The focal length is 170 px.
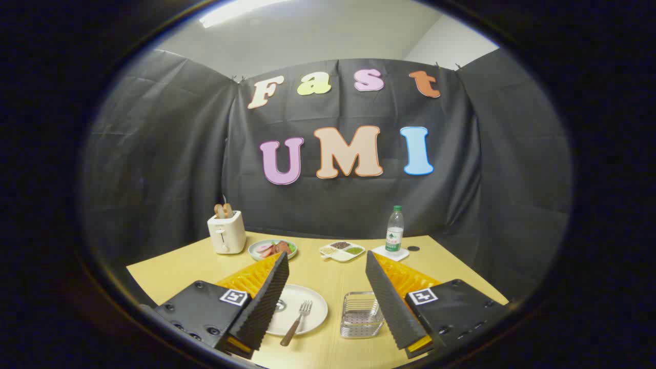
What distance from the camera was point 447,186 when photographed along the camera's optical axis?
0.726 metres

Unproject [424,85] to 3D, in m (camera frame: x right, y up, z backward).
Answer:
(0.570, 0.746, -0.705)

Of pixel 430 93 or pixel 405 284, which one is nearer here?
pixel 405 284

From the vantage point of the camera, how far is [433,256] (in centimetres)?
52.6

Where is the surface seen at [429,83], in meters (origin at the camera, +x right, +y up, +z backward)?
(0.612, 0.770, -0.694)

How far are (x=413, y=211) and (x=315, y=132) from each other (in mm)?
715

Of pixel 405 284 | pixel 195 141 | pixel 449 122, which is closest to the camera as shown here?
pixel 405 284

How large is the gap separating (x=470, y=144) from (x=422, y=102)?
15.30 inches

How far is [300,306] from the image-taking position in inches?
11.85

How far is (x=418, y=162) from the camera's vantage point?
771 mm

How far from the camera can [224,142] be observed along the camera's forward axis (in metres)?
1.045

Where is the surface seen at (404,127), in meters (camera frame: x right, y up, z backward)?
(0.387, 0.390, -0.772)

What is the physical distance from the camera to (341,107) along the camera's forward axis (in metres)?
0.836

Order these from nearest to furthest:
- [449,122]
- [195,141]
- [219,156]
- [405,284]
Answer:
1. [405,284]
2. [449,122]
3. [195,141]
4. [219,156]

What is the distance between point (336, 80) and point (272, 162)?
27.89 inches

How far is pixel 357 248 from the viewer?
67.2cm

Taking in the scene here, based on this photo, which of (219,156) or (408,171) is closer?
(408,171)

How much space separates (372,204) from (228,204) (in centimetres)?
71.9

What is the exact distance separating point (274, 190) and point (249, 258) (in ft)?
1.621

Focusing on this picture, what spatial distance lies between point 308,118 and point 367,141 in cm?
37.4

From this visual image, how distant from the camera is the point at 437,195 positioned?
0.742 meters

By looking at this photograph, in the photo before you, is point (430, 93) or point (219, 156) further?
point (219, 156)

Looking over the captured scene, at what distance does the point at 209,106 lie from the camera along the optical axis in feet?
2.834
